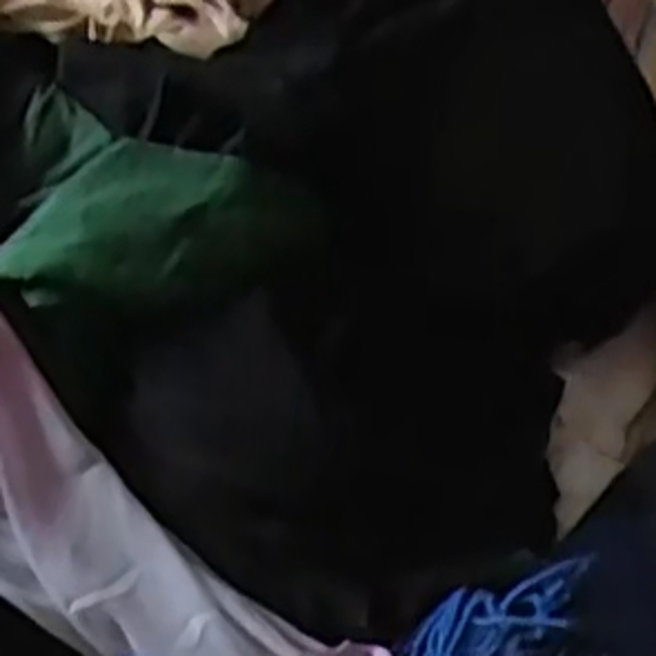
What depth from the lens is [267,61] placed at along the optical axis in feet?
2.607

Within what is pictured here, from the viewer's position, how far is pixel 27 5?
88.6 cm

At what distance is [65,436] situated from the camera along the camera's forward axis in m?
0.716

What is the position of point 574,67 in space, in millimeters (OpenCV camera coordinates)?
(166, -172, 876)

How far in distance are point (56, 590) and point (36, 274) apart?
177 millimetres

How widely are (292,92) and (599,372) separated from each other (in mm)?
255

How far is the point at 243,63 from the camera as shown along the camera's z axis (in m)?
0.813

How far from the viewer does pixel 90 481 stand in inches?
27.97

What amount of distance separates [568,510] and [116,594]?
265mm

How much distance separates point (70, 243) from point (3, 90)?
0.173 metres

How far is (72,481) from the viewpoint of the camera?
28.11 inches

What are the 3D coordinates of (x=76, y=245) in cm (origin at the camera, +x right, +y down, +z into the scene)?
(-14.0, -4.4, 73.1)

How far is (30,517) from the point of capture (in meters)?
0.717

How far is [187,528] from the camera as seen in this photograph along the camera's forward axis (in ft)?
2.259

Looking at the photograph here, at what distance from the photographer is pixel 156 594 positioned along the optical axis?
0.688m

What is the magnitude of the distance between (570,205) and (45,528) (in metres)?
0.379

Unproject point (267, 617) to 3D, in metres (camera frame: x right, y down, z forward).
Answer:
(-0.033, 0.155, 0.672)
